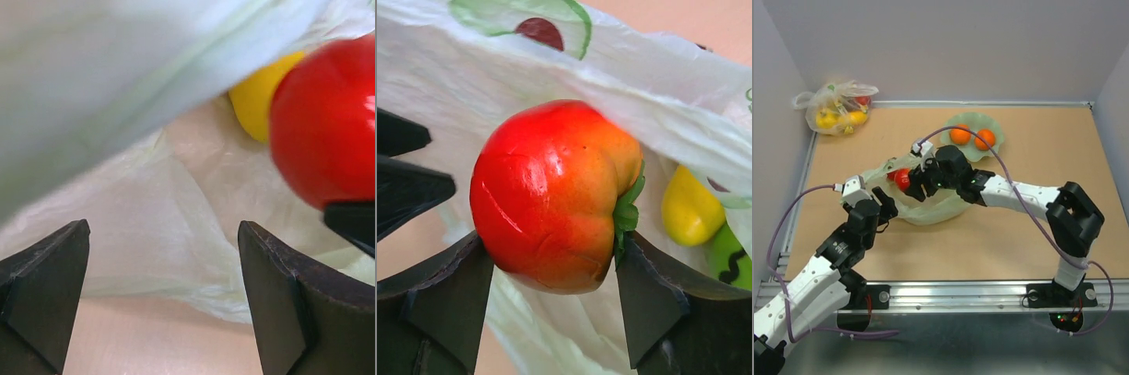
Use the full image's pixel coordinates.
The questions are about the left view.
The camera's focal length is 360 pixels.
fingertips to the red fruit located at (364, 120), forward component along the gripper's axis only?
18 mm.
In this wrist-cam shot, is the red fruit located at (364, 120) right of the fingers? Write 1 for yes and 0 for no.
1
